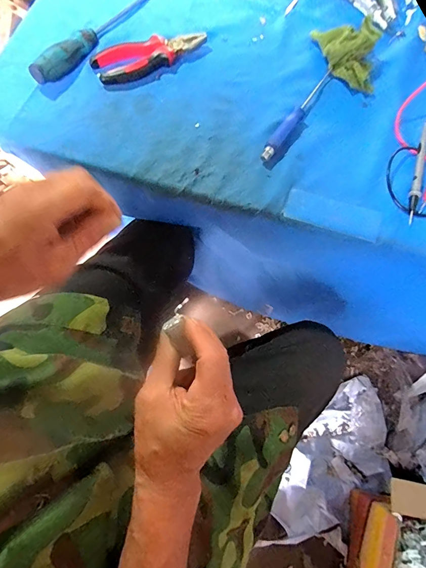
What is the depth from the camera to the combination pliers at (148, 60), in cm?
47.2
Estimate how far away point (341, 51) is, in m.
0.452
